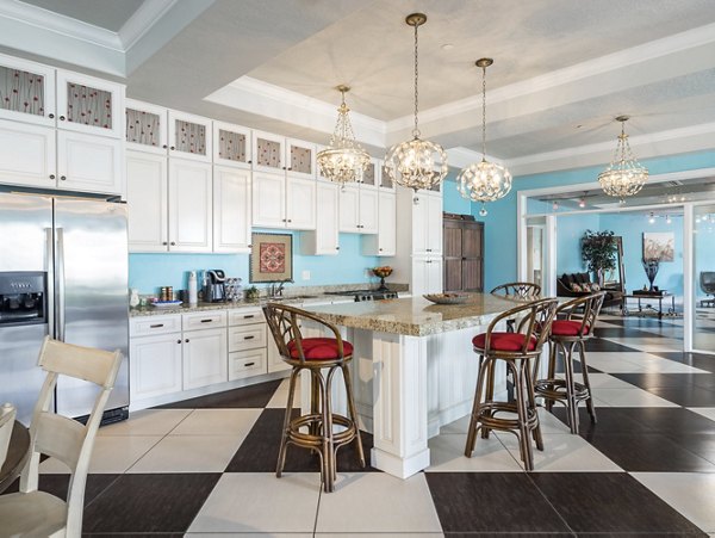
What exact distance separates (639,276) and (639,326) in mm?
4283

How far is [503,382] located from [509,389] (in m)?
0.31

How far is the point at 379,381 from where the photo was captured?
2.68 m

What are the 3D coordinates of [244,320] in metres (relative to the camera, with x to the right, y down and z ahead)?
(-1.11, 0.51, 4.45)

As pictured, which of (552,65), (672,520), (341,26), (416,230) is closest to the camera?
(672,520)

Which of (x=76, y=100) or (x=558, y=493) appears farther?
(x=76, y=100)

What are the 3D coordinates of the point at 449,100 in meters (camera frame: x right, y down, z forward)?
(1.00, -1.82, 4.88)

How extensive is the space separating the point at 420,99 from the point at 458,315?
9.63 ft

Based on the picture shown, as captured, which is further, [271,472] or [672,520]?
[271,472]

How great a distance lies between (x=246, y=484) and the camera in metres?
2.54

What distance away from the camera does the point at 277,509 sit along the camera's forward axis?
7.50 feet

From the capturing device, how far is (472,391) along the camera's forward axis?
3.67 meters

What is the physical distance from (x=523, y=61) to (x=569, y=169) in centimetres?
381

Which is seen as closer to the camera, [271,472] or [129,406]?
[271,472]

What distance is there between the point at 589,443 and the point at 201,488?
2.54 m

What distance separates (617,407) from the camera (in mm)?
3885

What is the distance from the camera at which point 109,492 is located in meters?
2.47

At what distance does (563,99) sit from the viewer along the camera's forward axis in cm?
417

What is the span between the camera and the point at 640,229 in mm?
12094

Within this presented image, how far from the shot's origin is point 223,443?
123 inches

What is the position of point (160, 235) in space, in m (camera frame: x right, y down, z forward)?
(-1.82, -0.31, 4.14)

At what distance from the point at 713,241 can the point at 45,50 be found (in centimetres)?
806

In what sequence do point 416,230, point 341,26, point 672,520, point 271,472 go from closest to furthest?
1. point 672,520
2. point 271,472
3. point 341,26
4. point 416,230
